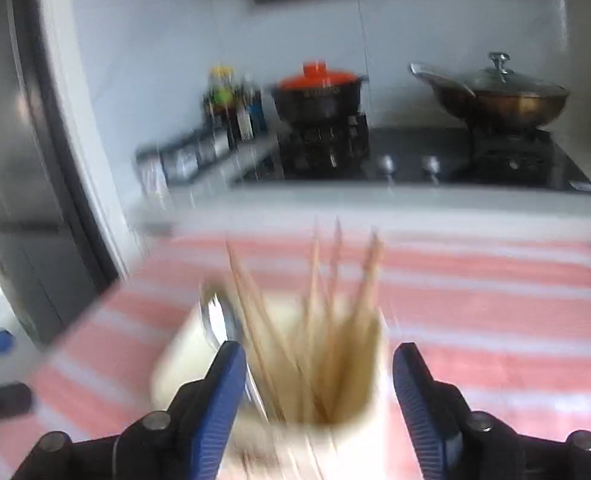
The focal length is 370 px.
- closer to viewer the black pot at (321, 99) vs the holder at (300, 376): The holder.
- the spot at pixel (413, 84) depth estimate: 968 mm.
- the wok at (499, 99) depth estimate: 571 mm.
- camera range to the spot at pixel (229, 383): 98 mm.
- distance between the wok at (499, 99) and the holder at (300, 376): 594 mm.
